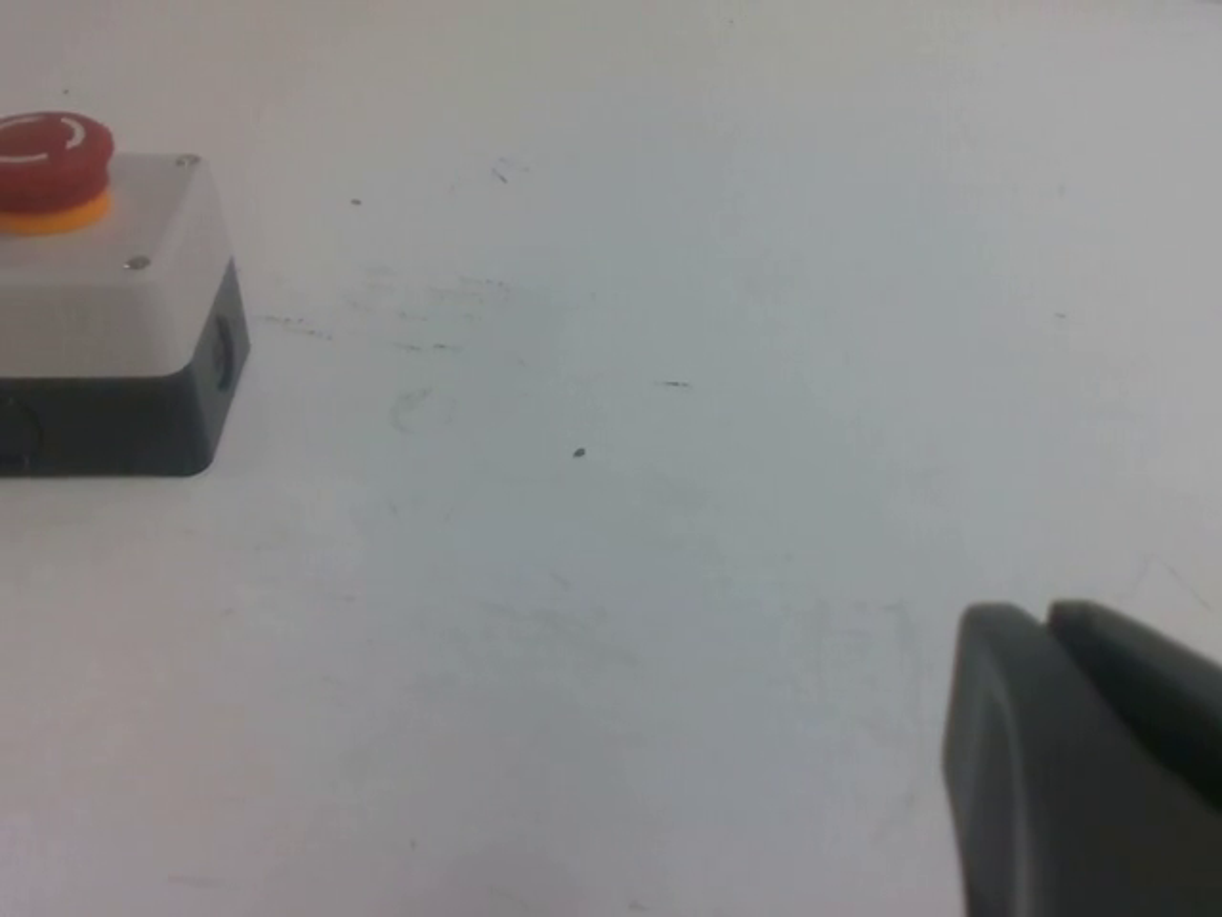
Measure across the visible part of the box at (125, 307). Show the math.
Physical size: about 9.4 cm
Edges: (125, 153), (125, 474)
Size in pixels = 474 - 153 = 321 px
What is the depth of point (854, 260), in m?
0.448
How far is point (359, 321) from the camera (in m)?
0.405
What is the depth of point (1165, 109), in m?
0.571
